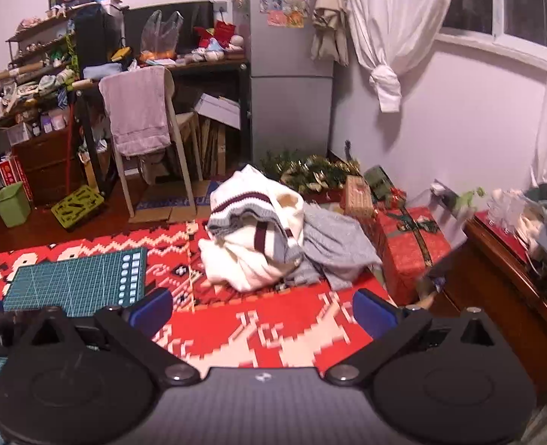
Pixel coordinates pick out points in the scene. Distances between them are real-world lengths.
Please compute the straight-line distance between the spot at column 213, row 34 and the spot at column 131, row 29. Reply in plain English. Answer: approx 1.8 ft
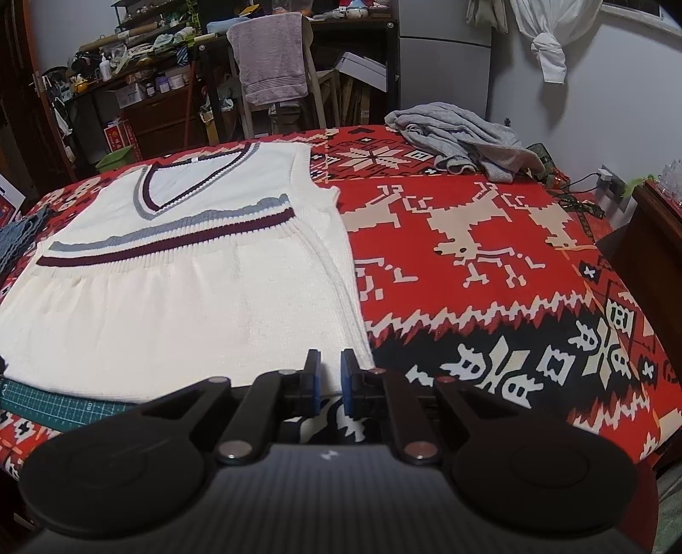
Please compute the straight-line distance between the spot at column 425, row 74 and the spot at column 285, row 174. Reply in plain English. Answer: approx 4.5 ft
